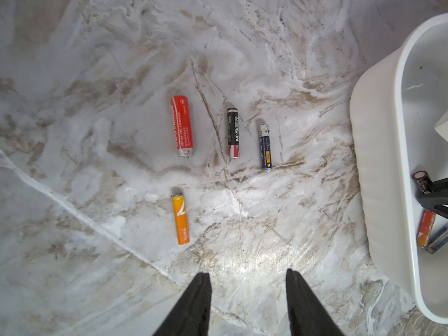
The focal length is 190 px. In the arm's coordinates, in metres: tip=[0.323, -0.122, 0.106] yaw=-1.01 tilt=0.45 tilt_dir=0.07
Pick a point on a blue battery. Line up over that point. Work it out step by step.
Blue battery: at (443, 239)
Where the gripper would land: (227, 221)
Gap right in the picture ≈ 0.269 m
Gap up in the picture ≈ -0.037 m
Picture right, in the arm's axes = (cos(yaw), sin(yaw)) = (cos(-1.01), sin(-1.01)) = (0.532, -0.847)
Picture up, in the arm's axes = (-sin(yaw), cos(yaw)) = (0.847, 0.532)
Move = gap right · picture right + gap up · picture up = 0.269 · (0.532, -0.847) + (-0.037) · (0.847, 0.532) = (0.112, -0.248) m
New position = tip + move = (0.323, -0.122) + (0.112, -0.248) = (0.435, -0.370) m
Distance to move = √(0.112² + (-0.248)²) = 0.272 m
Already lined up (within 0.02 m)? 0.272 ≥ 0.02, so no
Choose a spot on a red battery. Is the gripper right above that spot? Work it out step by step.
Red battery: at (181, 127)
Where the gripper would land: (227, 221)
Gap right in the picture ≈ -0.040 m
Gap up in the picture ≈ 0.083 m
Picture right, in the arm's axes = (cos(yaw), sin(yaw)) = (cos(-1.01), sin(-1.01)) = (0.532, -0.847)
Picture up, in the arm's axes = (-sin(yaw), cos(yaw)) = (0.847, 0.532)
Move = gap right · picture right + gap up · picture up = -0.040 · (0.532, -0.847) + 0.083 · (0.847, 0.532) = (0.049, 0.078) m
New position = tip + move = (0.323, -0.122) + (0.049, 0.078) = (0.372, -0.044) m
Distance to move = √(0.049² + 0.078²) = 0.092 m
Lined up (within 0.02 m)? 0.092 ≥ 0.02, so no
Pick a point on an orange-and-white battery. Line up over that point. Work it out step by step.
Orange-and-white battery: at (427, 227)
Where the gripper would land: (227, 221)
Gap right in the picture ≈ 0.241 m
Gap up in the picture ≈ -0.019 m
Picture right, in the arm's axes = (cos(yaw), sin(yaw)) = (cos(-1.01), sin(-1.01)) = (0.532, -0.847)
Picture up, in the arm's axes = (-sin(yaw), cos(yaw)) = (0.847, 0.532)
Move = gap right · picture right + gap up · picture up = 0.241 · (0.532, -0.847) + (-0.019) · (0.847, 0.532) = (0.112, -0.214) m
New position = tip + move = (0.323, -0.122) + (0.112, -0.214) = (0.435, -0.336) m
Distance to move = √(0.112² + (-0.214)²) = 0.242 m
Already lined up (within 0.02 m)? 0.242 ≥ 0.02, so no
